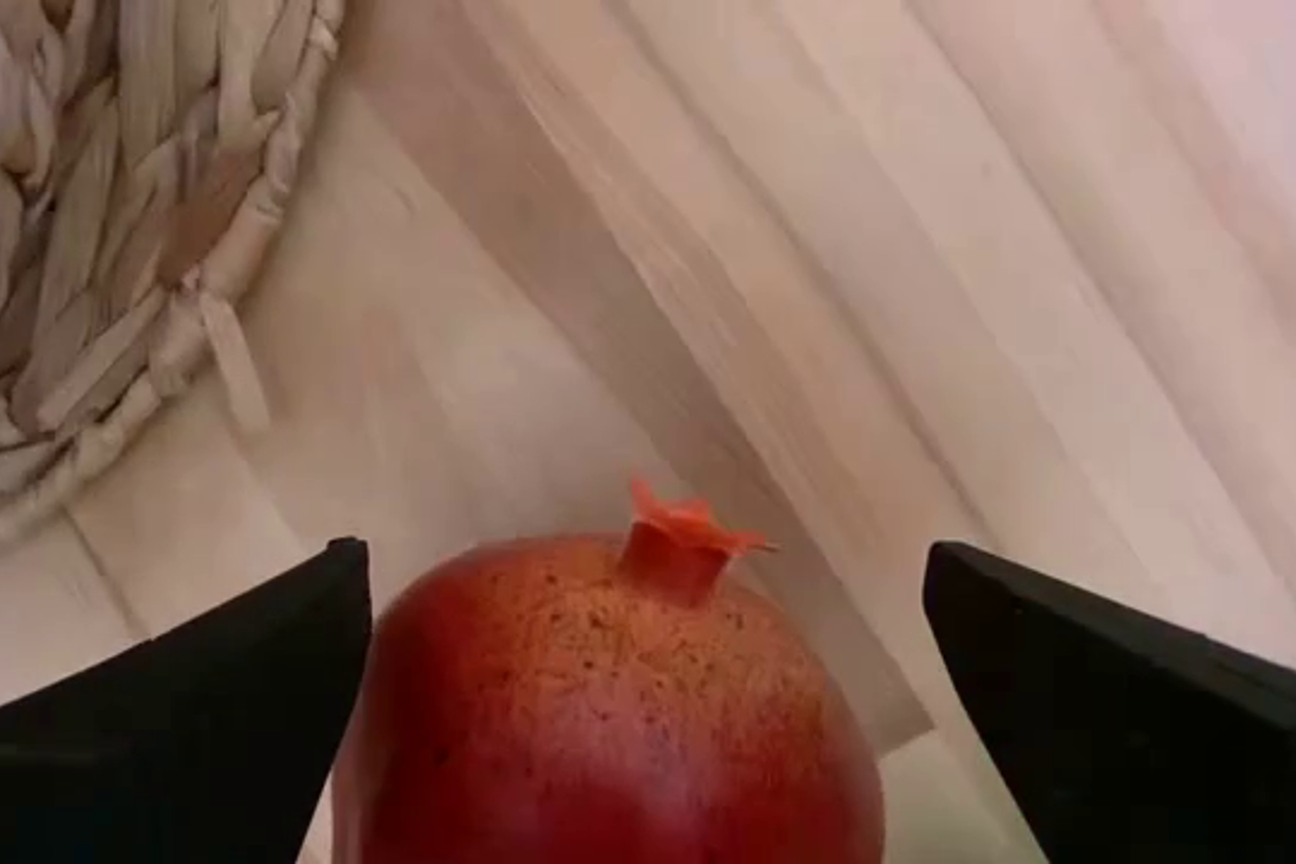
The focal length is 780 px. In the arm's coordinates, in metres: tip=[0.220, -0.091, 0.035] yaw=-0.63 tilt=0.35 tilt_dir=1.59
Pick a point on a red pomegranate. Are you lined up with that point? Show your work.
Red pomegranate: pixel (618, 706)
Going straight down, the gripper lands at: (660, 567)
Error right in the image ≈ -0.002 m
Error up in the image ≈ -0.010 m
Image right, in the arm's axes = (cos(yaw), sin(yaw)) = (cos(-0.63), sin(-0.63)) = (0.808, -0.589)
Image up, in the arm's axes = (-sin(yaw), cos(yaw)) = (0.589, 0.808)
Move = error right · image right + error up · image up = -0.002 · (0.808, -0.589) + (-0.010) · (0.589, 0.808) = (-0.008, -0.007) m
Target = tip + move = (0.220, -0.091) + (-0.008, -0.007) = (0.212, -0.098) m
Length of the move = √((-0.008)² + (-0.007)²) = 0.011 m
Lined up (within 0.02 m)? 0.011 < 0.02, so yes
